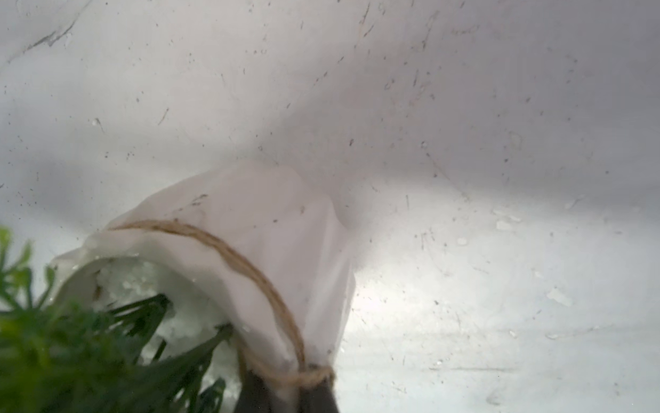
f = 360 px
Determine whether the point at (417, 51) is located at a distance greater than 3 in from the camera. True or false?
true
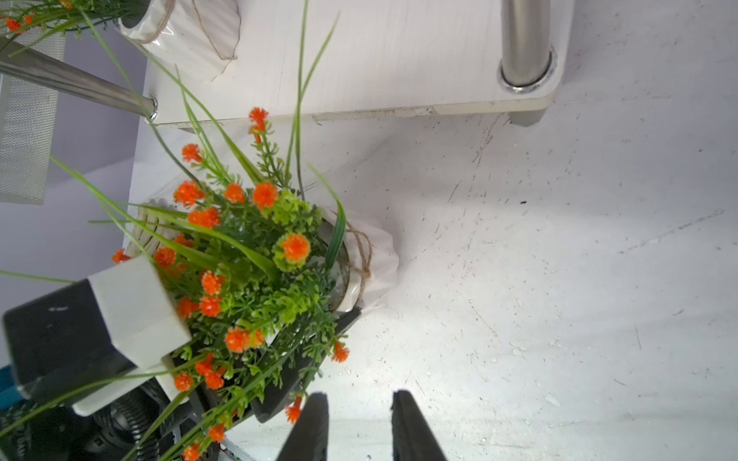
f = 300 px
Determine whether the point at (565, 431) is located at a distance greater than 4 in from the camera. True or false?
true
